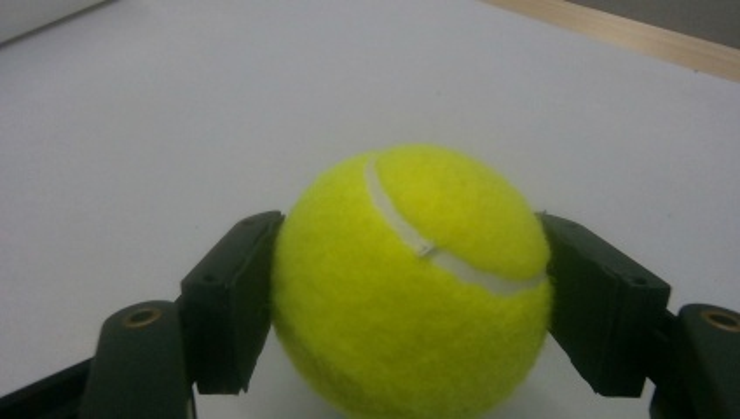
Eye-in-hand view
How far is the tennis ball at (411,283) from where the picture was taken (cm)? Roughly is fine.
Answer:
About 7 centimetres.
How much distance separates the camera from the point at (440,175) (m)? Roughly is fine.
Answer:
About 0.08 metres.
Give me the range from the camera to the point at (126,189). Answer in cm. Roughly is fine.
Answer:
About 19 centimetres.
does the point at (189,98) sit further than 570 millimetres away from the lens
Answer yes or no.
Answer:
No.
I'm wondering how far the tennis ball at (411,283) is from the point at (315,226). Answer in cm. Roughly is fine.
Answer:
About 2 centimetres.
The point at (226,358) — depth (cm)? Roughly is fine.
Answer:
About 7 centimetres.
